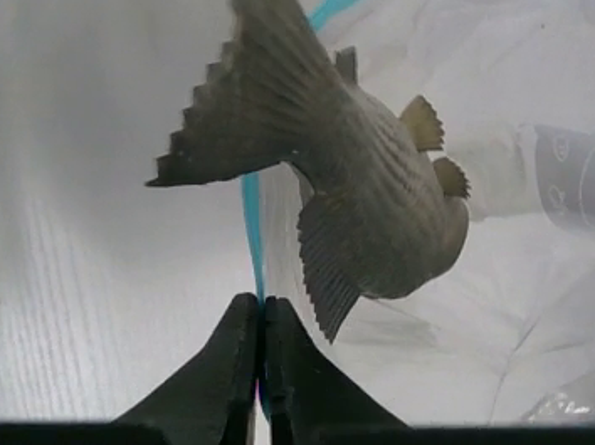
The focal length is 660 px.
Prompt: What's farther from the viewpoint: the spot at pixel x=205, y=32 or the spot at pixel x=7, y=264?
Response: spot at pixel x=205, y=32

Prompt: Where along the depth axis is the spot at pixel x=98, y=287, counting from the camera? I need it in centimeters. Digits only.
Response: 27.9

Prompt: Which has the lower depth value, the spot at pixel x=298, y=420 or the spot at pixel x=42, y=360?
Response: spot at pixel x=298, y=420

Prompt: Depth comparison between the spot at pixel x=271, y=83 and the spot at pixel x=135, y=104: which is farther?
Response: spot at pixel x=135, y=104

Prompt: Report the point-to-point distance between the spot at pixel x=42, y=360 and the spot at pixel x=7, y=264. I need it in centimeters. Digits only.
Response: 4.3

